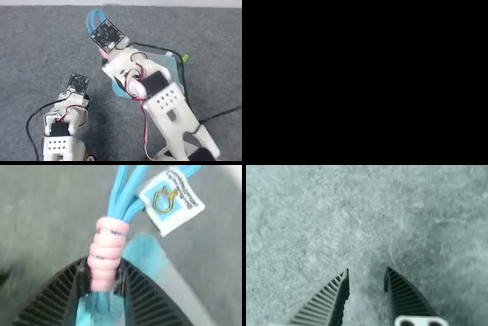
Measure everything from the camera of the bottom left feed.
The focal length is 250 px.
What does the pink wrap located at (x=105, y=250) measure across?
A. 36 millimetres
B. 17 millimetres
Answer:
B
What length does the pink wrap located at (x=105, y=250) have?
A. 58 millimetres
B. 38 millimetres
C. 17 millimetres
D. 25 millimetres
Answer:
B
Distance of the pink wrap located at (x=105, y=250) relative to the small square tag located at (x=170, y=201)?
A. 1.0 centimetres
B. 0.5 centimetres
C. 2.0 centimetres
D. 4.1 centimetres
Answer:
D
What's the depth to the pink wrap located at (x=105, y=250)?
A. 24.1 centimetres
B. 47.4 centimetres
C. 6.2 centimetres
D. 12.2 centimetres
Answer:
D
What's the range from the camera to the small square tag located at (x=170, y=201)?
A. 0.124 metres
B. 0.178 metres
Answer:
A
